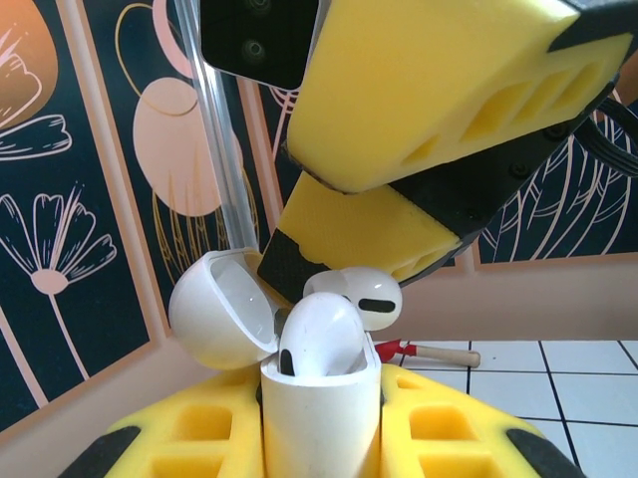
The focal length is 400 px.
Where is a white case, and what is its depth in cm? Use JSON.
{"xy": [321, 418], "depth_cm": 6.2}
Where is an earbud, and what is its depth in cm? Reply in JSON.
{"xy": [361, 291], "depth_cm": 9.4}
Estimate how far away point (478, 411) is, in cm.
7.0
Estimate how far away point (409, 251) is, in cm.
11.6
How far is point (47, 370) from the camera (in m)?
0.46
